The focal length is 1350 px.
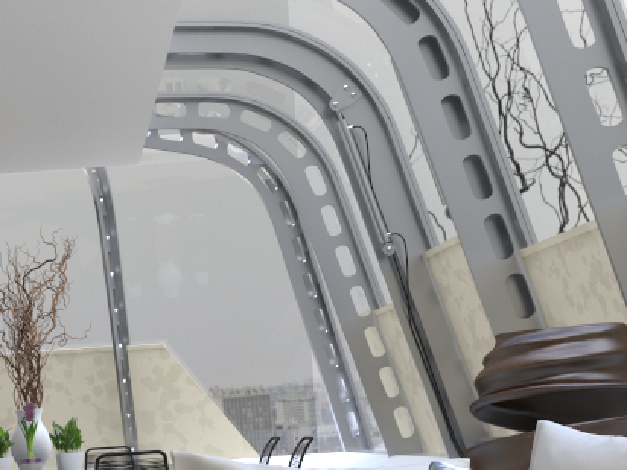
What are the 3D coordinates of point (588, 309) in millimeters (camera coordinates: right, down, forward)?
(1177, 318, 5724)

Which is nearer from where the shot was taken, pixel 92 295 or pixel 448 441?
pixel 448 441

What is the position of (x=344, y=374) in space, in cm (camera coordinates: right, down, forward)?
(26, 115, 1107)

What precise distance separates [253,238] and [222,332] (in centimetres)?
83

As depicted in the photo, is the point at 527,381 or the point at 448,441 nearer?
the point at 527,381

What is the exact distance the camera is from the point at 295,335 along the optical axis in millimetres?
11077

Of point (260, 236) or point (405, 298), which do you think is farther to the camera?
point (260, 236)

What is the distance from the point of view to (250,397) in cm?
1118

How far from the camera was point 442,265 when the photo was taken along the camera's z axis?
294 inches

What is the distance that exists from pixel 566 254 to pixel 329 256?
12.1 ft

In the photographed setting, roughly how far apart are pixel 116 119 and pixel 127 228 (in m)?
2.78

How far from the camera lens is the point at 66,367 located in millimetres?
11132

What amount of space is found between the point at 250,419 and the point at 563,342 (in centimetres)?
759

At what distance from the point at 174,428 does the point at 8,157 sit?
3.01 meters

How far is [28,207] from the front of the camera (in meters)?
11.0

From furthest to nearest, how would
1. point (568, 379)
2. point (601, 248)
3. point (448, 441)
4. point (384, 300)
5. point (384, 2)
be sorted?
point (384, 300), point (448, 441), point (384, 2), point (601, 248), point (568, 379)

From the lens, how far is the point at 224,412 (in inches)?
441

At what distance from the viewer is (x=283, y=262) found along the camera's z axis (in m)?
11.0

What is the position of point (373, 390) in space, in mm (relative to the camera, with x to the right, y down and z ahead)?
(414, 1069, 9234)

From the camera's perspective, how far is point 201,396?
36.5 feet

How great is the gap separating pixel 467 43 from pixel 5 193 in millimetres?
5644

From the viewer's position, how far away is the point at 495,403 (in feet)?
13.6

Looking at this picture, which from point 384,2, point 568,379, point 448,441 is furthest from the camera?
point 448,441
